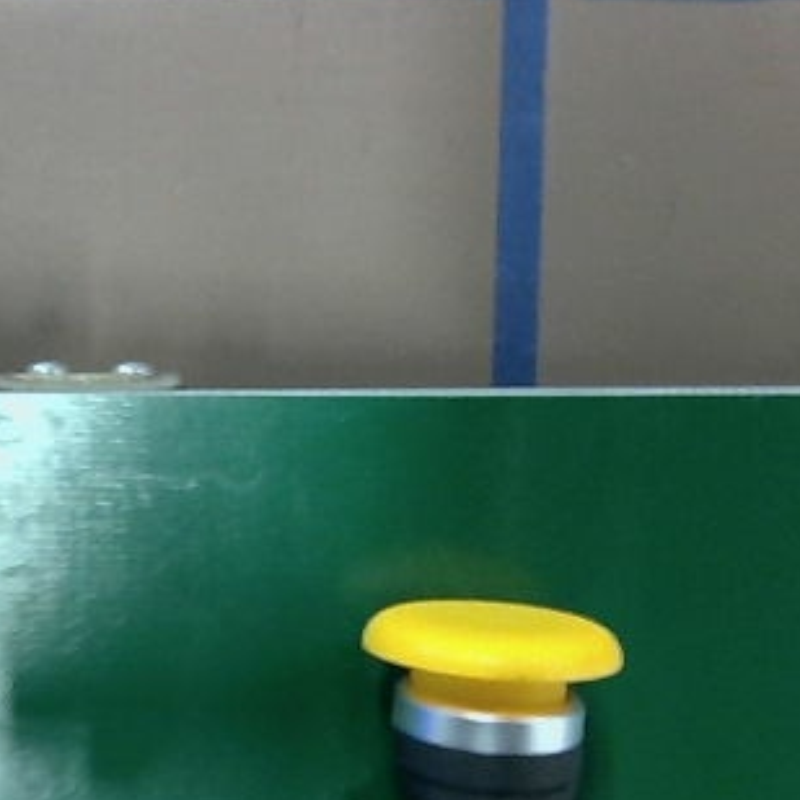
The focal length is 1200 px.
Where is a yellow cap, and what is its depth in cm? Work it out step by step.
Position in the image: (475, 656)
Edge pixels: (365, 649), (621, 663)
Span in pixels = √((621 - 365)² + (663 - 649)²) = 256 px
Real span ≈ 4.3 cm
Depth = focal length × real span / span in pixels = 1200 × 4.3 / 256 = 20.2 cm
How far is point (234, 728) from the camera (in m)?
0.210
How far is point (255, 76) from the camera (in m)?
0.266
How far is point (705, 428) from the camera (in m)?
0.205
